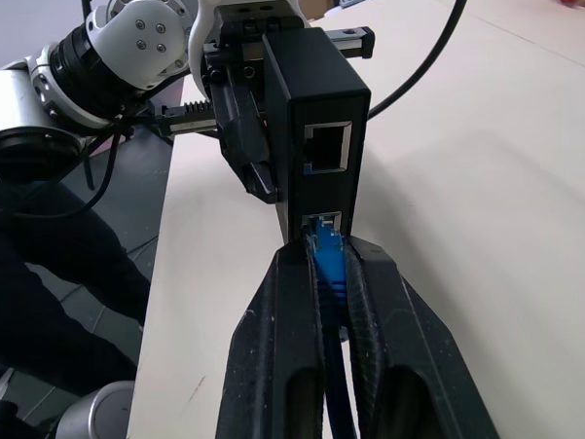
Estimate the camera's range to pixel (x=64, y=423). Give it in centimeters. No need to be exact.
around 33 centimeters
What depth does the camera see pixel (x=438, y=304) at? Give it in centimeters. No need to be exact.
around 22 centimeters
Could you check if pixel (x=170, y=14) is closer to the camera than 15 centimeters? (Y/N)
N
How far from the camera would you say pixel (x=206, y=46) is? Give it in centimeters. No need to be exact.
around 16 centimeters
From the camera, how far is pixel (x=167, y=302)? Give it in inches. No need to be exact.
around 11 inches
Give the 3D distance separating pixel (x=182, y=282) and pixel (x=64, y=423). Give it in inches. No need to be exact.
around 7 inches
